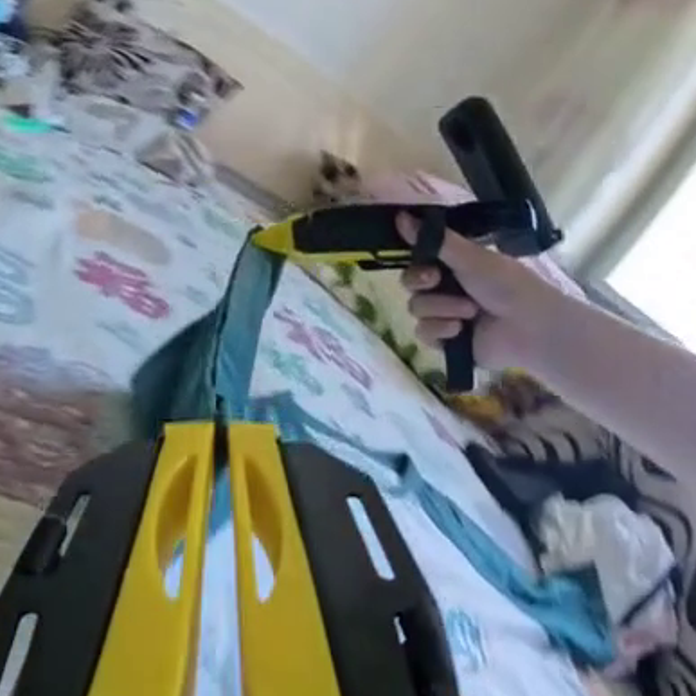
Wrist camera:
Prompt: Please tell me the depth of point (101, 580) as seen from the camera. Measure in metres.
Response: 0.069m or so.

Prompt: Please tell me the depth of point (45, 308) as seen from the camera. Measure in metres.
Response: 0.378m or so.

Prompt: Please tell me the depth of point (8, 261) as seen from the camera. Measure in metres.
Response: 0.393m or so.

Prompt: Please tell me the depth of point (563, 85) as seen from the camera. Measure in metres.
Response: 1.886m or so.

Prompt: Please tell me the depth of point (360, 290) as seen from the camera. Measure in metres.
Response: 1.334m or so.

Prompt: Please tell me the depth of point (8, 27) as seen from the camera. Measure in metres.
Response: 1.151m or so.

